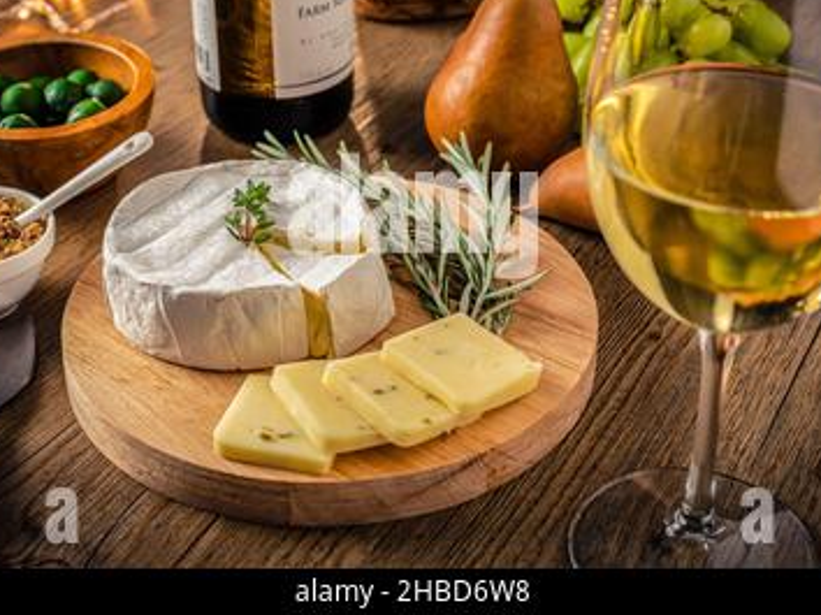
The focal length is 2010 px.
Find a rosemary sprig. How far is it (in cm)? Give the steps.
Location: (432, 219)
Edges: (265, 133), (522, 293)
Apparent size = sqrt((522 - 265)**2 + (293 - 133)**2) = 303 px
Physical size ~ 12.9 cm
Distance from the camera = focal length * physical size / apparent size = 2010 * 12.9 / 303 = 85.6 cm
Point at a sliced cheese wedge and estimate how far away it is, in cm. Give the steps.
Location: (462, 365)
Edges: (386, 344), (536, 384)
Apparent size = sqrt((536 - 386)**2 + (384 - 344)**2) = 155 px
Physical size ~ 6.0 cm
Distance from the camera = focal length * physical size / apparent size = 2010 * 6.0 / 155 = 77.8 cm
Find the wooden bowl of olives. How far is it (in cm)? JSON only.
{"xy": [38, 105], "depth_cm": 93.6}
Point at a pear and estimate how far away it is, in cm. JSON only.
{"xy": [509, 75], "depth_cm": 91.6}
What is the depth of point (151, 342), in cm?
80.4
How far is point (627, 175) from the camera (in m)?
0.66
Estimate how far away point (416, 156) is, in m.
0.97
